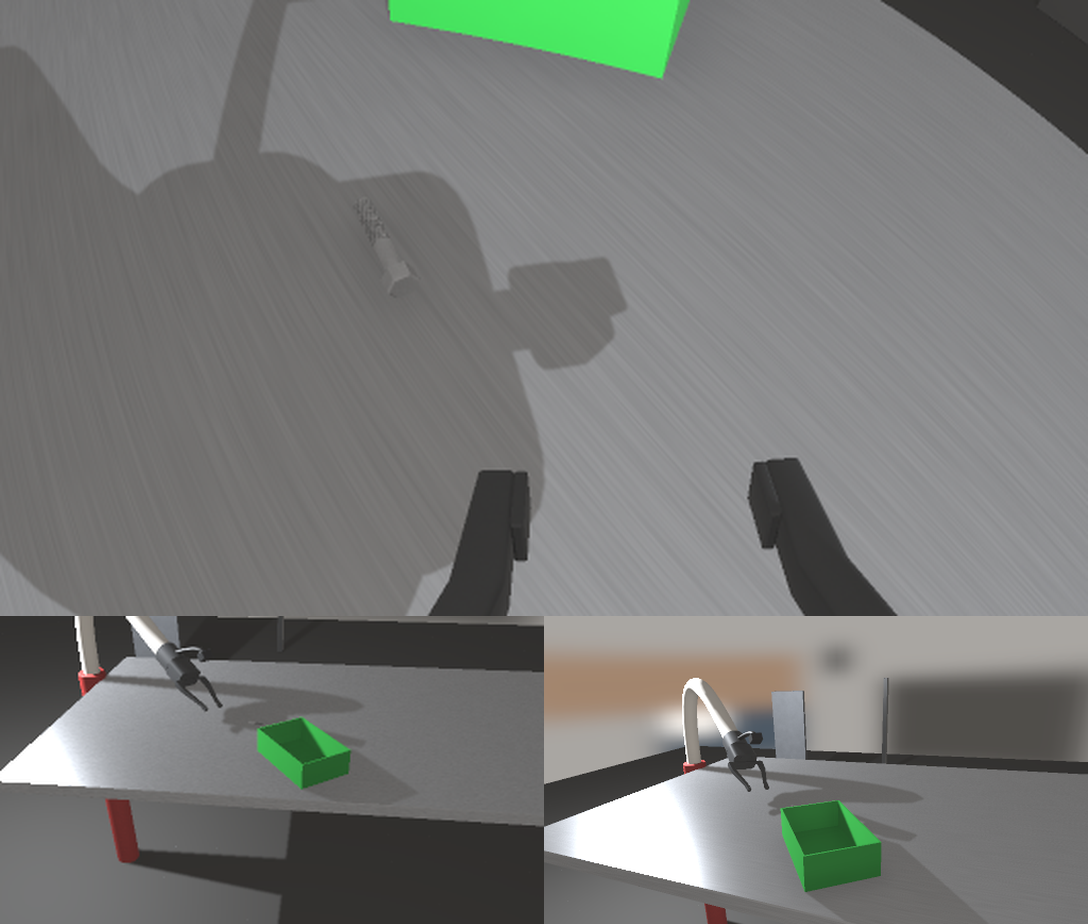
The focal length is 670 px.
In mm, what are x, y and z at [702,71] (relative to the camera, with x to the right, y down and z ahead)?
(71, -108, 285)

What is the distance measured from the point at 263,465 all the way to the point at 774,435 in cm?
14.2

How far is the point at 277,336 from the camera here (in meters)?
0.191

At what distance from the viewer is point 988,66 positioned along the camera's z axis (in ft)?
6.335

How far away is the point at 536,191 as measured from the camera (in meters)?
0.232

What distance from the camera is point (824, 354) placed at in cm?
19.8

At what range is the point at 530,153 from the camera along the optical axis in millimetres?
244

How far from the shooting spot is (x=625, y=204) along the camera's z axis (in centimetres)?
23.1

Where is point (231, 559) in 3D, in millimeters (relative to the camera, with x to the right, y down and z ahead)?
(-81, 64, 151)

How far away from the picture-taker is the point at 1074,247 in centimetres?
23.8

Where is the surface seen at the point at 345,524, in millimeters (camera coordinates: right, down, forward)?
(-51, 55, 160)

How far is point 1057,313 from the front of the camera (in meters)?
0.214

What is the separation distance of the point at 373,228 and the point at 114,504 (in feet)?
0.379

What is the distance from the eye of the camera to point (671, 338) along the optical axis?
0.652 feet
